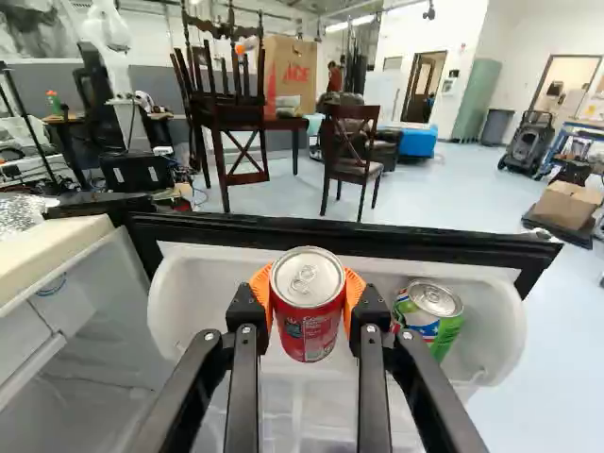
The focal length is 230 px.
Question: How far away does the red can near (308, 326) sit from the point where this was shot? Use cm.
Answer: 16.1 cm

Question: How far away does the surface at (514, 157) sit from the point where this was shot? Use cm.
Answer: 370.7 cm

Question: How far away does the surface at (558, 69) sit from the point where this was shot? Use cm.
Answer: 433.2 cm

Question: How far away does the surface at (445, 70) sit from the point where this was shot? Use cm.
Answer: 556.7 cm

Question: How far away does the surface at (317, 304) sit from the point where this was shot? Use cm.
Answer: 14.9 cm

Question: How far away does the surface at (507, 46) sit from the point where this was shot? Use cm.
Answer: 527.3 cm

